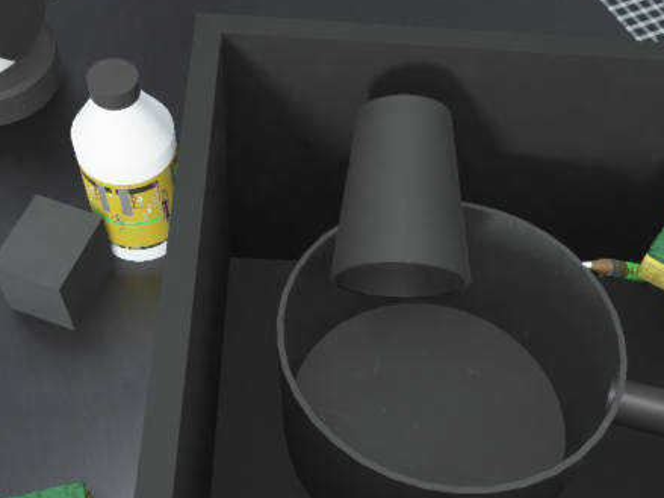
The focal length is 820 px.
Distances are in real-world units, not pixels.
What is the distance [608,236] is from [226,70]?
29.7cm

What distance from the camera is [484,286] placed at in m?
0.496

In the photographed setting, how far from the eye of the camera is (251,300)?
58.5 cm

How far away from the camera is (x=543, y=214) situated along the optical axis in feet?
1.818

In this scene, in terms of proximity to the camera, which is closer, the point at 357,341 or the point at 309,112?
the point at 309,112

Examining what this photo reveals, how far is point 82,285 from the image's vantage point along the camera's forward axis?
21.67 inches

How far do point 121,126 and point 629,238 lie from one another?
1.153ft

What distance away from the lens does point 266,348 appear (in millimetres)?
565

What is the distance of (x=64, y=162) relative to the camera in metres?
0.639

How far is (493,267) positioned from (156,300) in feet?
0.796

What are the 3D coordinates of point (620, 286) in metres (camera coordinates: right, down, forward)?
(0.216, 0.028, 0.618)

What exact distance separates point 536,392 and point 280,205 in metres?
0.202

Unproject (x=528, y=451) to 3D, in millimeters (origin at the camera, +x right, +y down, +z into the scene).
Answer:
(110, 114, 461)

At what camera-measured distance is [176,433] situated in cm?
30.6

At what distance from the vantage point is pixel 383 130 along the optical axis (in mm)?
407
